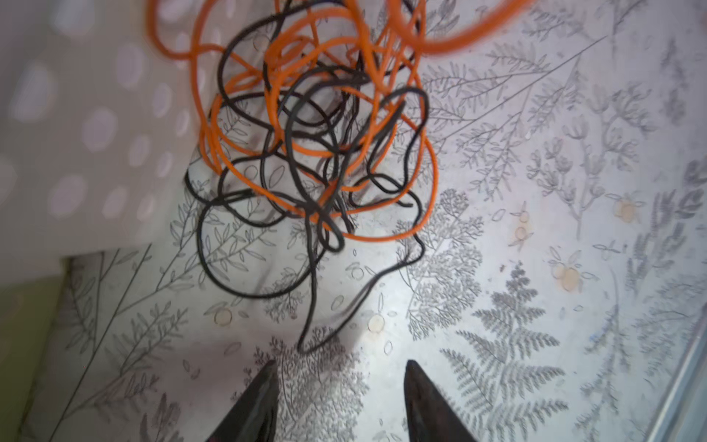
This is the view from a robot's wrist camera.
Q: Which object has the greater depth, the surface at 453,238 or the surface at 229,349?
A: The surface at 453,238
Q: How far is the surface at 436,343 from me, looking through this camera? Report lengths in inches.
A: 5.2 inches
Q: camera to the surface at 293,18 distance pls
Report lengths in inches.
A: 4.5 inches
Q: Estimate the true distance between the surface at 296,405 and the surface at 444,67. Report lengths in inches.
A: 6.9 inches
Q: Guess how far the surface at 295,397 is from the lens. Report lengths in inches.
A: 4.7 inches
